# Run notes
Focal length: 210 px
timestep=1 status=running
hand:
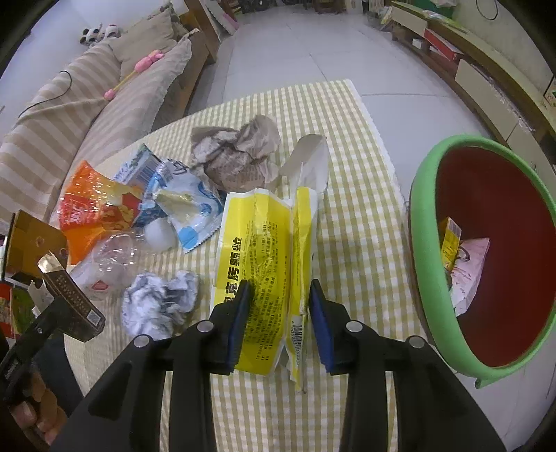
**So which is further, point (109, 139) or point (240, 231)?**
Point (109, 139) is further.

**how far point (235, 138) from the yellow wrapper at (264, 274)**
Estimated: 10.8 centimetres.

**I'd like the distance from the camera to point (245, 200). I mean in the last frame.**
12.8 centimetres from the camera.

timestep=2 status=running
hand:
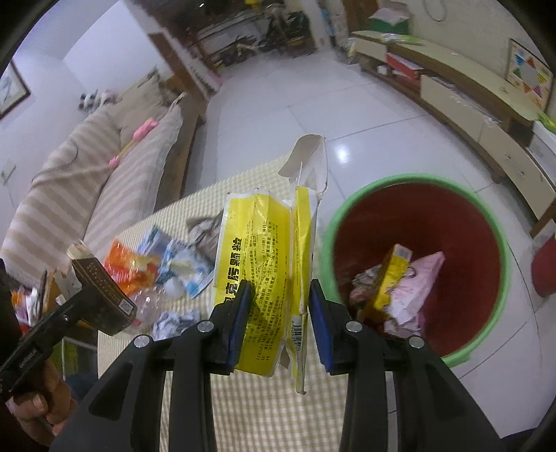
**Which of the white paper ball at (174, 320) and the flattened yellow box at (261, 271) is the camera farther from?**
Probably the white paper ball.

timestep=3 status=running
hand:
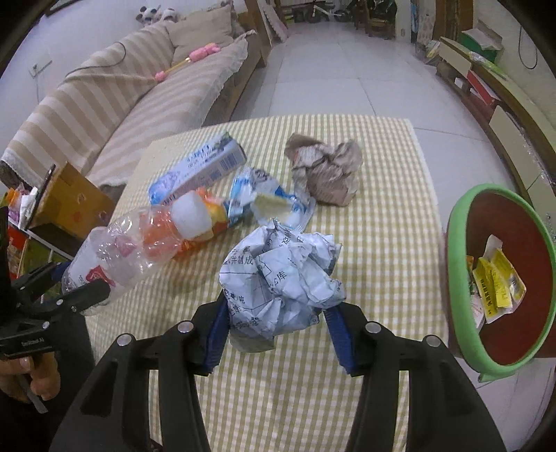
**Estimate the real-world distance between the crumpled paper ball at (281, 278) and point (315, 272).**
Close to 1.4 centimetres.

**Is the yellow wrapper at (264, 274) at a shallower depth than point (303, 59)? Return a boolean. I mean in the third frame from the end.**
true

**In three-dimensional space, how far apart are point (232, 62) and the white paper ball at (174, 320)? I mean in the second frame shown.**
About 447.5 centimetres.

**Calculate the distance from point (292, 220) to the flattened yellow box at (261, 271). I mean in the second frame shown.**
Straight line: 3.3 centimetres.

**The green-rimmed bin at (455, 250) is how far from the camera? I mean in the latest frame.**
That's 14.8 centimetres.

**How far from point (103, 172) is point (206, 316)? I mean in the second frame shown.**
Around 134.5 centimetres, point to point.

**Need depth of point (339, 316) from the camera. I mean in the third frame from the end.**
Roughly 8.3 centimetres from the viewpoint.

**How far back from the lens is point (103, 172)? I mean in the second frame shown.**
97.8 centimetres from the camera.

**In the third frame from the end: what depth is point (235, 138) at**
That's 15.2 centimetres.

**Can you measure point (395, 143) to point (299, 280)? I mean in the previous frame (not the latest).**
Somewhere around 104.9 centimetres.

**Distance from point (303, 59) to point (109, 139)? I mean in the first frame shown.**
They're about 119.3 centimetres apart.

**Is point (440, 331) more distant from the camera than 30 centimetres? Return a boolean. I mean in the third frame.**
false

